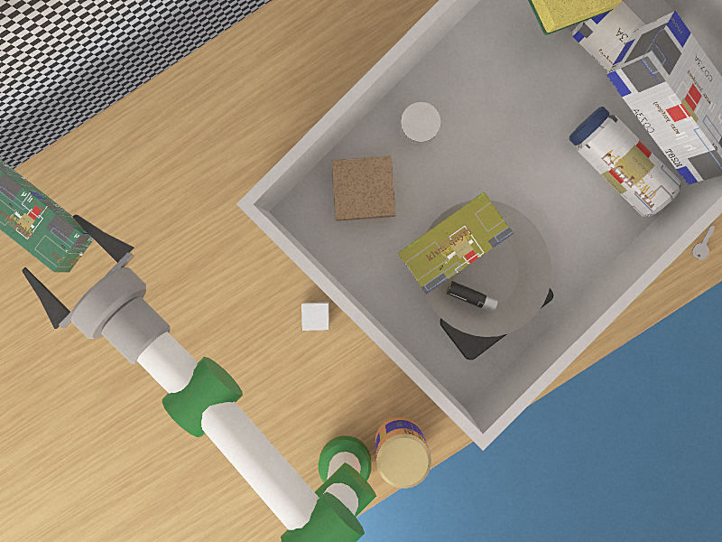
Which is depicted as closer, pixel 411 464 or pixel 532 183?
pixel 411 464

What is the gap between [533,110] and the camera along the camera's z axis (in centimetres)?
114.9

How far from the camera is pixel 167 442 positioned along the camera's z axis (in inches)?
45.62

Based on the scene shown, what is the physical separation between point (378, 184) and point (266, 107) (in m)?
0.187

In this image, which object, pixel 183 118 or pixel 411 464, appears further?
pixel 183 118

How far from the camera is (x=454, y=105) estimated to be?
114.9 centimetres

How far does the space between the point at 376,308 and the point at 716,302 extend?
1.088 metres

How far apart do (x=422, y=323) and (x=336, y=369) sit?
13.2 cm

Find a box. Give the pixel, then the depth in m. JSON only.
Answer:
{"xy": [363, 188], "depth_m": 1.117}

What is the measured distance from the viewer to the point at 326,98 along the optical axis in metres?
1.152

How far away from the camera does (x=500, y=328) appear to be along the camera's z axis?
43.60 inches

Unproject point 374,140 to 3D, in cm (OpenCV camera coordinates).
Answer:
(1.9, -17.4, 115.0)

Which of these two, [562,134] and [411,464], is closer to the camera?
[411,464]

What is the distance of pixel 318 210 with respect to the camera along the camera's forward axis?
3.778 ft

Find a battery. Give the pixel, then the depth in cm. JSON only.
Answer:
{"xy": [472, 296], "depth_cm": 110.1}

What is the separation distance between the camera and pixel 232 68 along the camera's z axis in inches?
45.35

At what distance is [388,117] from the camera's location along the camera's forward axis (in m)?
1.150

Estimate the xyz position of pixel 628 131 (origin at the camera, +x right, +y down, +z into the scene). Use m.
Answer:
(0.341, -0.178, 1.097)

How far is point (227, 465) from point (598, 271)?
562mm
